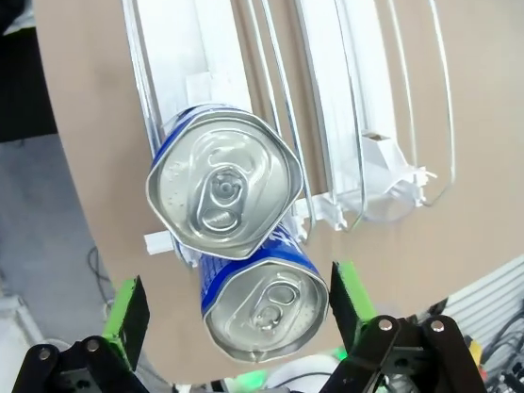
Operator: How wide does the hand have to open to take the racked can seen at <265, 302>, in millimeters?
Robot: 48
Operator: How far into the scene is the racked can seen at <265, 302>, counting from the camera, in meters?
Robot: 0.127
